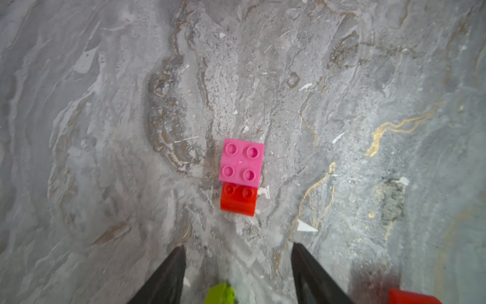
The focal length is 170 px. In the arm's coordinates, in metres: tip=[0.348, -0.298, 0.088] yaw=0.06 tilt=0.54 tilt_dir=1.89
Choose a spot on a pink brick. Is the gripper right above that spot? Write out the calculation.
Pink brick: pixel (241, 160)
Spot straight below the gripper: (249, 216)
Error right in the picture ≈ -0.003 m
Error up in the picture ≈ 0.048 m
Picture right, in the arm's axes = (cos(yaw), sin(yaw)) = (cos(0.06), sin(0.06)) = (0.998, 0.060)
Picture up, in the arm's axes = (-sin(yaw), cos(yaw)) = (-0.060, 0.998)
Move = error right × picture right + error up × picture up = -0.003 × (0.998, 0.060) + 0.048 × (-0.060, 0.998) = (-0.006, 0.048) m
Goal = tip + move = (0.348, -0.298) + (-0.006, 0.048) = (0.342, -0.250) m
Length of the move = √((-0.006)² + 0.048²) = 0.048 m
Lined up (within 0.02 m)? 0.048 ≥ 0.02, so no
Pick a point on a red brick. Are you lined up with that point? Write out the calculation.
Red brick: pixel (239, 201)
Spot straight below the gripper: (249, 216)
Error right in the picture ≈ -0.007 m
Error up in the picture ≈ 0.016 m
Picture right, in the arm's axes = (cos(yaw), sin(yaw)) = (cos(0.06), sin(0.06)) = (0.998, 0.060)
Picture up, in the arm's axes = (-sin(yaw), cos(yaw)) = (-0.060, 0.998)
Move = error right × picture right + error up × picture up = -0.007 × (0.998, 0.060) + 0.016 × (-0.060, 0.998) = (-0.008, 0.016) m
Goal = tip + move = (0.348, -0.298) + (-0.008, 0.016) = (0.340, -0.282) m
Length of the move = √((-0.008)² + 0.016²) = 0.018 m
Lined up (within 0.02 m)? 0.018 < 0.02, so yes
